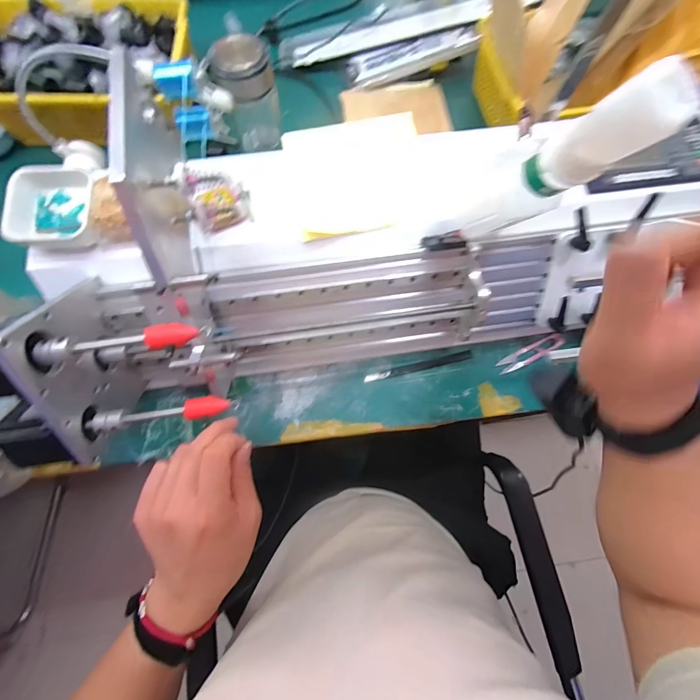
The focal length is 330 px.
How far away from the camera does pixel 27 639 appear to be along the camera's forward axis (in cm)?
144.3

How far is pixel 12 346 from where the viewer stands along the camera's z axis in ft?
0.83

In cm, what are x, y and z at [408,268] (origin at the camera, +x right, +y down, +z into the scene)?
(6.5, -9.1, 37.0)

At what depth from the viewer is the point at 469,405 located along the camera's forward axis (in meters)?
0.45

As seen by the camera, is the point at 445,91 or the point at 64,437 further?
the point at 445,91

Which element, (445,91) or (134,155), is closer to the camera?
(134,155)

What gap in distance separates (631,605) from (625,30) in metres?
0.67

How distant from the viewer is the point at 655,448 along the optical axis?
224 millimetres

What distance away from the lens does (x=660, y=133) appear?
17.3cm

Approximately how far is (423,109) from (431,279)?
43.0 cm

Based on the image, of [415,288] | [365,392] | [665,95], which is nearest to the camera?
[665,95]

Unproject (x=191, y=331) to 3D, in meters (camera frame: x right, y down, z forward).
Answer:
(-0.135, -0.016, 0.281)

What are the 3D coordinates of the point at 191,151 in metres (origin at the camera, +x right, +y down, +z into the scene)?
(-0.147, -0.184, 0.307)

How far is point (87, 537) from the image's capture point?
152.5 centimetres

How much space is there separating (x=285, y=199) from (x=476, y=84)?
0.50m

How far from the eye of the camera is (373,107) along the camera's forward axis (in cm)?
61.2

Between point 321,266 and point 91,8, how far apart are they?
0.70 metres

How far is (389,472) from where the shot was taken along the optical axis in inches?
26.28

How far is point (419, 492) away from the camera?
2.062 feet

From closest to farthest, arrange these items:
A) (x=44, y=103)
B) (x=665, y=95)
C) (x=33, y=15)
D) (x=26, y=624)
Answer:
(x=665, y=95), (x=44, y=103), (x=33, y=15), (x=26, y=624)

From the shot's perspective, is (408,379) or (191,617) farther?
(408,379)

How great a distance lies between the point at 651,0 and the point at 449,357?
505mm

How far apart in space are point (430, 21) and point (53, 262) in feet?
2.43
